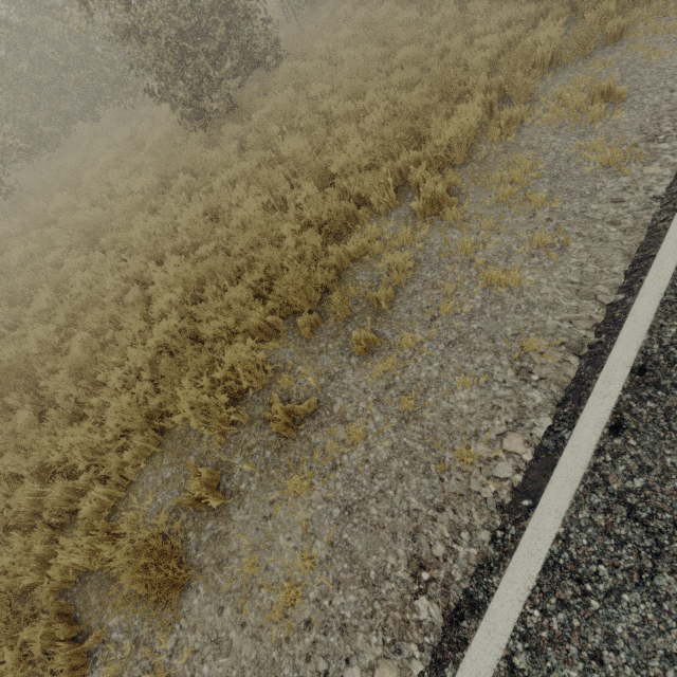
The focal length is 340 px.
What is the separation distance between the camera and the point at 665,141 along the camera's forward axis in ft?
14.2

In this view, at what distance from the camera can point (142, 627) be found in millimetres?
3102

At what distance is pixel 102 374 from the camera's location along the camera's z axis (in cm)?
530

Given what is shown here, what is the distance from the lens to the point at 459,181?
5098mm

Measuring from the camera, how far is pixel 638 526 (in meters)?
2.28

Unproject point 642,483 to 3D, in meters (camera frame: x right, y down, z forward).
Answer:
(2.15, 1.03, 2.40)

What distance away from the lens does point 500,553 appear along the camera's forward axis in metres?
2.49

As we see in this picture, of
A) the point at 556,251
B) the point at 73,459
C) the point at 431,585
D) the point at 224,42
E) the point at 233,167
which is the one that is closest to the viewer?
the point at 431,585

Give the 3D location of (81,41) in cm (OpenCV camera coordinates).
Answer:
(-992, -1148, 1309)

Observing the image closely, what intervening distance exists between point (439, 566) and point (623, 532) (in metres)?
1.28

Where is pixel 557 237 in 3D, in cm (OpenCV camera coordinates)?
(263, -121, 406)

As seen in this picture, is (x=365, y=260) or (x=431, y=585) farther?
(x=365, y=260)

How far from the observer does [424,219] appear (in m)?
5.03

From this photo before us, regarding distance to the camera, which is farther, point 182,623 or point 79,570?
point 79,570

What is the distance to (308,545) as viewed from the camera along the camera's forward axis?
9.98 ft

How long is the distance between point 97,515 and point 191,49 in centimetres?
1043

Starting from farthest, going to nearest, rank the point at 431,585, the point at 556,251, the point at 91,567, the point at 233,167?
the point at 233,167, the point at 556,251, the point at 91,567, the point at 431,585

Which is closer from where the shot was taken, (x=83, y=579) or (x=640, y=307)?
(x=640, y=307)

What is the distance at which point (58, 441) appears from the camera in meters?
4.53

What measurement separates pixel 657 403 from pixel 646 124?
4.34m

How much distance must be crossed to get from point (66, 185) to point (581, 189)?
49.3 feet

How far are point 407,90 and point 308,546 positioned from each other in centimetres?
897

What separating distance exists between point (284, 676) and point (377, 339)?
2.99 meters
